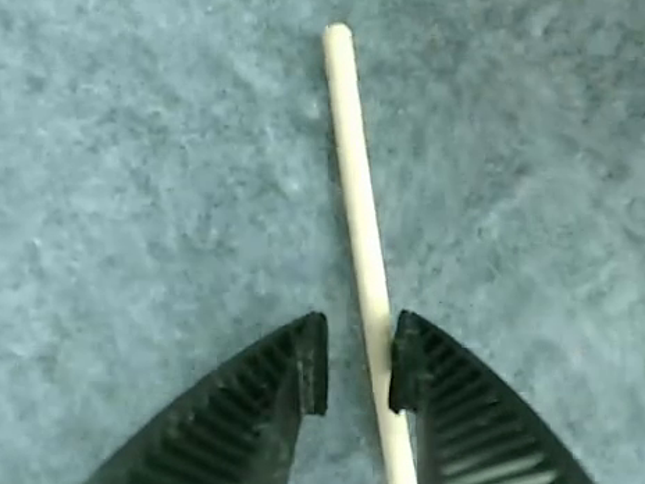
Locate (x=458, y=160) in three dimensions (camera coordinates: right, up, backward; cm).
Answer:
(2.8, 1.7, -12.9)

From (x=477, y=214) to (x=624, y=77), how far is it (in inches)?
1.71

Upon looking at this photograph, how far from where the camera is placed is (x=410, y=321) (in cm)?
11.8

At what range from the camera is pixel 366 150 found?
0.425 ft

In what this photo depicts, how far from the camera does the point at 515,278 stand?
0.128 m

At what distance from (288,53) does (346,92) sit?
1.5 centimetres

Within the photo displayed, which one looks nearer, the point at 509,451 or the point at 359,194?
the point at 509,451

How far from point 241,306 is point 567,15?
0.092m

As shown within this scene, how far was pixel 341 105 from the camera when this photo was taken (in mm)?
127

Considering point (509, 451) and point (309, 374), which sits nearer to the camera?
point (509, 451)

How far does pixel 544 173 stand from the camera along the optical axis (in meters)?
0.128

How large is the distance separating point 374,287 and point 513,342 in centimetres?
3.1

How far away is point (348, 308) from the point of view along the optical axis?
129mm

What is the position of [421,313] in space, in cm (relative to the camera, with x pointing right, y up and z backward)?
(2.1, -1.5, -12.9)

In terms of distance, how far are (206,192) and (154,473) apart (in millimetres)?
60

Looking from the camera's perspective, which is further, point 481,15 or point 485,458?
point 481,15

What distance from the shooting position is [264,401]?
10.1 centimetres

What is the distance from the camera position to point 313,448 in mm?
129

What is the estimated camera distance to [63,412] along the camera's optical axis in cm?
13.0

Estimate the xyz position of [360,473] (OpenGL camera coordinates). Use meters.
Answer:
(0.008, -0.047, -0.129)

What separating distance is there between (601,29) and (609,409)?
80mm
